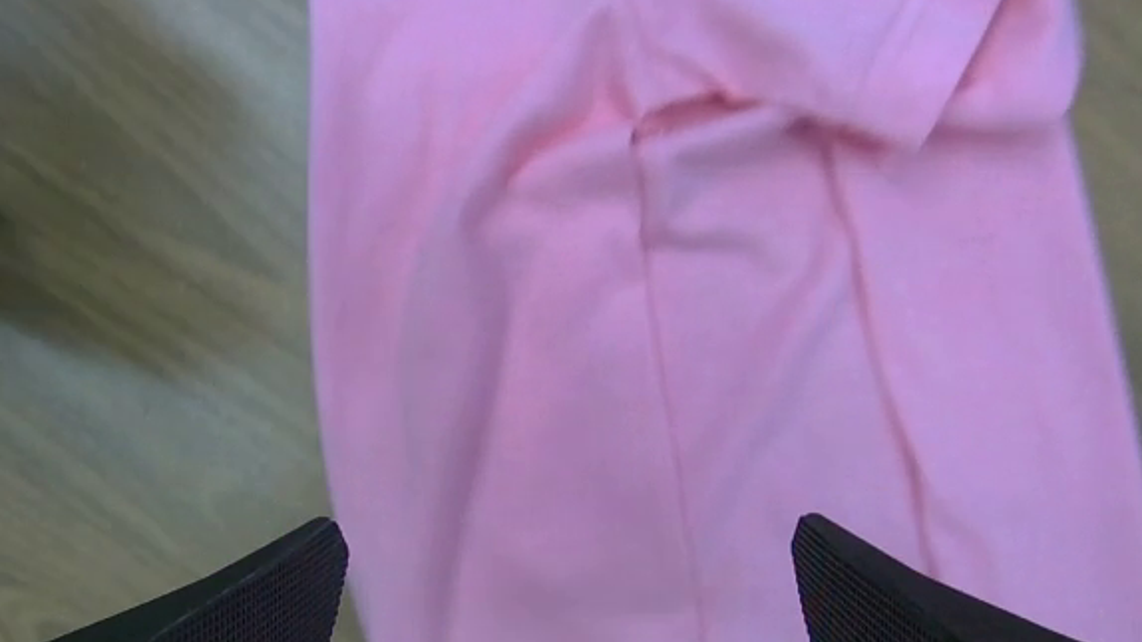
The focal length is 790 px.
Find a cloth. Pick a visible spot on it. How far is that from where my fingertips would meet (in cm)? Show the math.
Where the fingertips would meet: at (565, 535), depth ~ 14.9 cm
Cloth: at (701, 243), depth ~ 23.9 cm
Forward = object depth - fingertip depth = 23.9 - 14.9 = 9.0 cm
Right of the fingertips ~ 3.8 cm
Down from the fingertips ~ -7.7 cm
Straight-line distance = sqrt(forward**2 + right**2 + down**2) = sqrt(9.0**2 + 3.8**2 + (-7.7)**2) = 12.4 cm
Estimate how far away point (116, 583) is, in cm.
24.4
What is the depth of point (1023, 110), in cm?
23.8
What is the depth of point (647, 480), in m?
0.245
